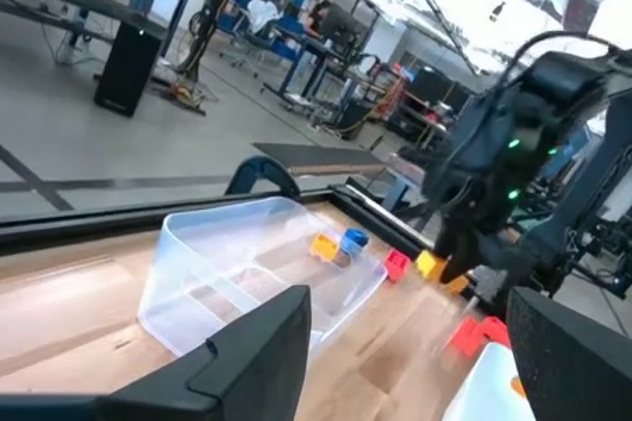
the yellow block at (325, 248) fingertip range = 15.4 inches
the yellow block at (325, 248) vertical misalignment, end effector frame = down: 5.2 inches
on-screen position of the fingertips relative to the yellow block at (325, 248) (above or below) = below
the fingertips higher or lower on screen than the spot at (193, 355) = higher
